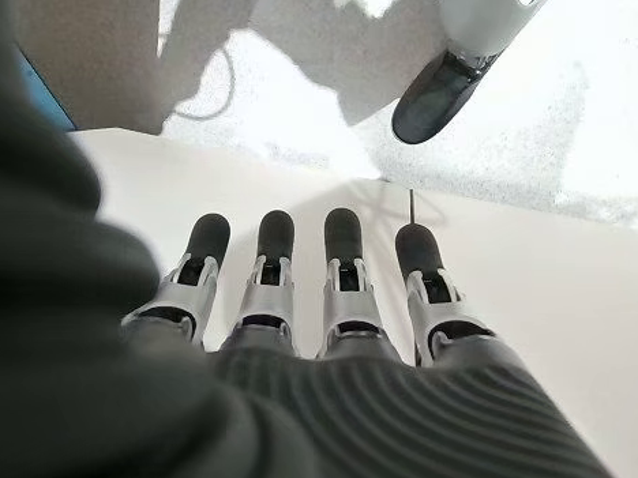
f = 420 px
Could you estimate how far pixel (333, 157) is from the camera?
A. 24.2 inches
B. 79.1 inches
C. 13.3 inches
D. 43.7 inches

A

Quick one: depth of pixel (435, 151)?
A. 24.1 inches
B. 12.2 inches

A

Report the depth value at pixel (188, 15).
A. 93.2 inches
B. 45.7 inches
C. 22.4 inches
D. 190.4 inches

C

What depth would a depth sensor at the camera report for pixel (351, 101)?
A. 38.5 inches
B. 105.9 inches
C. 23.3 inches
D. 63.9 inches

C

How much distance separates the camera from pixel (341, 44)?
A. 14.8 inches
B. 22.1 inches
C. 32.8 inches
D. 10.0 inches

B

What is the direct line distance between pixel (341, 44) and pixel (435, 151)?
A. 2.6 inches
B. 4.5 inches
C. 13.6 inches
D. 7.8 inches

D

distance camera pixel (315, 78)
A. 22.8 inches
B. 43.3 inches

A

